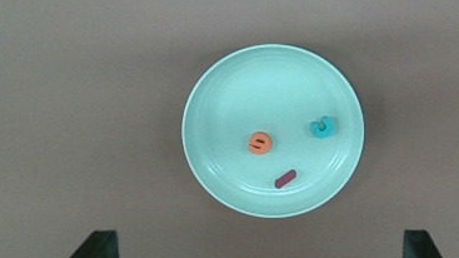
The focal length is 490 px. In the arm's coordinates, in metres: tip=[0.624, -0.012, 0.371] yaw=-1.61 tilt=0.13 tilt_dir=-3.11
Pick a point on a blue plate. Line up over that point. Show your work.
Blue plate: at (273, 89)
Spot straight below the gripper: (280, 45)
Offset right in the picture ≈ -0.008 m
Offset up in the picture ≈ -0.051 m
Picture right, in the arm's axes = (cos(yaw), sin(yaw)) = (cos(-1.61), sin(-1.61)) = (-0.039, -0.999)
Picture up, in the arm's axes = (-sin(yaw), cos(yaw)) = (0.999, -0.039)
Move = offset right · picture right + offset up · picture up = -0.008 · (-0.039, -0.999) + (-0.051) · (0.999, -0.039) = (-0.051, 0.010) m
Goal = tip + move = (0.624, -0.012) + (-0.051, 0.010) = (0.573, -0.002) m
Distance to move = √((-0.051)² + 0.010²) = 0.052 m
Lined up before moving (within 0.02 m)? 0.052 ≥ 0.02, so no
